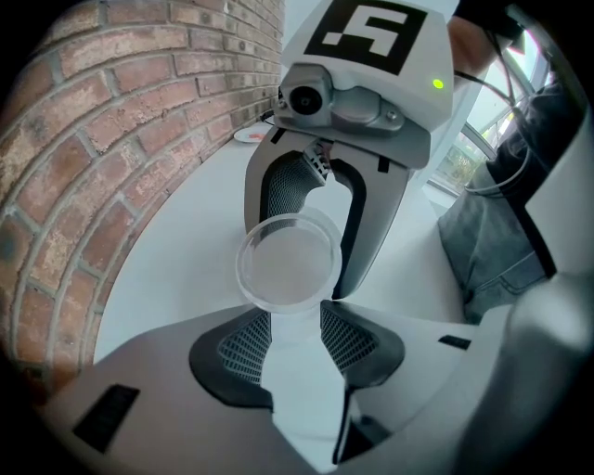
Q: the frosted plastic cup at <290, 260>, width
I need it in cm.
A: About 5.6 centimetres
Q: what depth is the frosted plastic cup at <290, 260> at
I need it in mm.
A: About 75 millimetres
